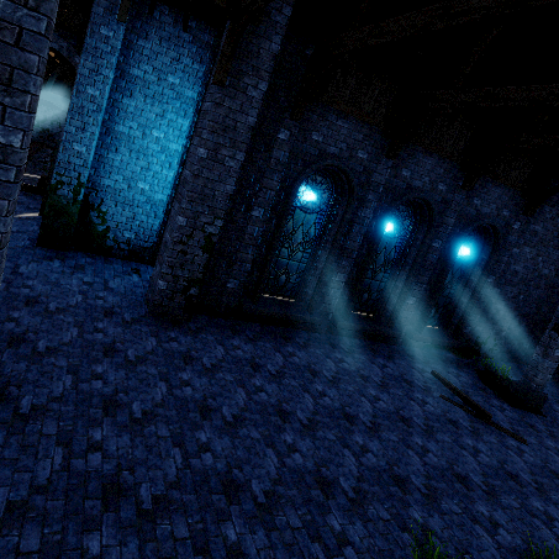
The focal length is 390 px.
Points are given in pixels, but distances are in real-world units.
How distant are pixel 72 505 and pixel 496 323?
14682 millimetres

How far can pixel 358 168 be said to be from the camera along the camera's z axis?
405 inches

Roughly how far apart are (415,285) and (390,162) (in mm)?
4124

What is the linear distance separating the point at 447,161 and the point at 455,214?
1709 millimetres

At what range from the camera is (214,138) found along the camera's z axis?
8042 mm

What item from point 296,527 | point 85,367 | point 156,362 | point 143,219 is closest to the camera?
point 296,527

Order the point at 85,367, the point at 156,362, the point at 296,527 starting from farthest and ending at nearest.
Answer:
the point at 156,362
the point at 85,367
the point at 296,527

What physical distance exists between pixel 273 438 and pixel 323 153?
21.6ft

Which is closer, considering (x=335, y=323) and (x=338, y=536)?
(x=338, y=536)

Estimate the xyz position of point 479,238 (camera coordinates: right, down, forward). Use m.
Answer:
(6.67, -1.44, 13.61)

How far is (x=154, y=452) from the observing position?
5513 mm

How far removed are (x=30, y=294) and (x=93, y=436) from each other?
4.19 meters

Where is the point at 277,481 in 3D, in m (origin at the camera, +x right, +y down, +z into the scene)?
(-0.06, 2.80, 5.88)

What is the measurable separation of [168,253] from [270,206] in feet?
9.13

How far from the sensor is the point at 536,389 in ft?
40.1

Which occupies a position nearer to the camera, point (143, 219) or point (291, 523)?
point (291, 523)

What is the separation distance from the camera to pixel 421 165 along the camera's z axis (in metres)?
11.1

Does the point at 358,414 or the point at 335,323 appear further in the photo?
the point at 335,323

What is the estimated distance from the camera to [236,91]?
7.84 m

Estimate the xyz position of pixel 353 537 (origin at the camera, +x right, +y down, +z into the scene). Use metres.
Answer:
(0.93, 3.27, 5.52)

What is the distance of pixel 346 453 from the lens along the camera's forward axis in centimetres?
708

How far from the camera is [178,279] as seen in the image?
353 inches

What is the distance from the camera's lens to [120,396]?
624 cm
